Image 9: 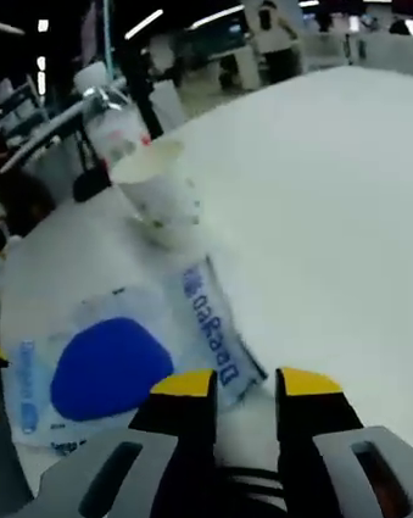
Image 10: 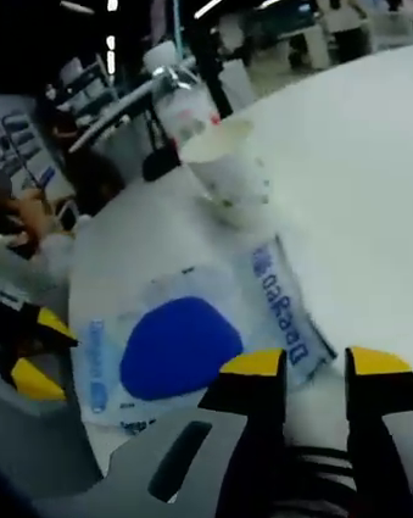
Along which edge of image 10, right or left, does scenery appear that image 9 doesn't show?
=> Left.
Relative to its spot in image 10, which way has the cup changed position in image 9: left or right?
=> Left.
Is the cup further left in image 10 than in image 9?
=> No.
